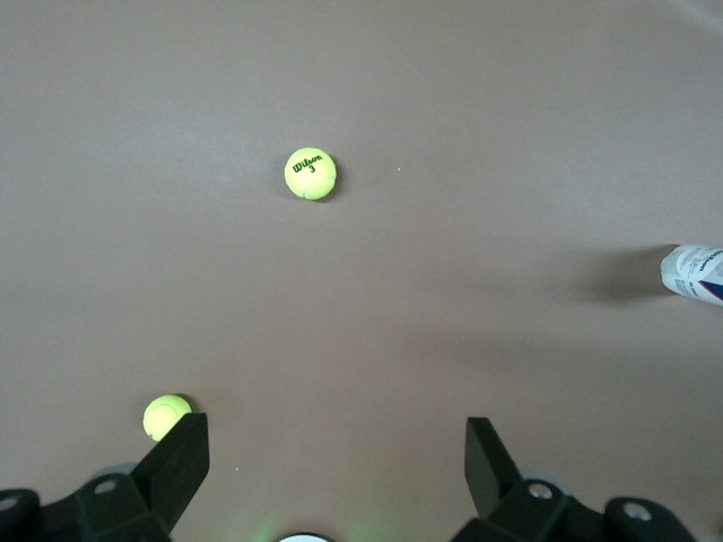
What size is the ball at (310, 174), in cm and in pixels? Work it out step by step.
Physical size ≈ 6.7 cm
Edge pixels: (310, 148), (310, 199)
Size in pixels = 199 − 148 = 51 px
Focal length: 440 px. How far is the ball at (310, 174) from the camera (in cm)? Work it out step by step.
Depth = focal length × physical size / size in pixels = 440 × 6.7 / 51 = 57.8 cm
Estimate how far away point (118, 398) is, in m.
0.689
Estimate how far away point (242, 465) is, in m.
0.702
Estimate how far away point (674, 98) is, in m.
0.604
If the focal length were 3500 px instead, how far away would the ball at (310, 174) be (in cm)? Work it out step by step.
Depth = focal length × physical size / size in pixels = 3500 × 6.7 / 51 = 459.8 cm
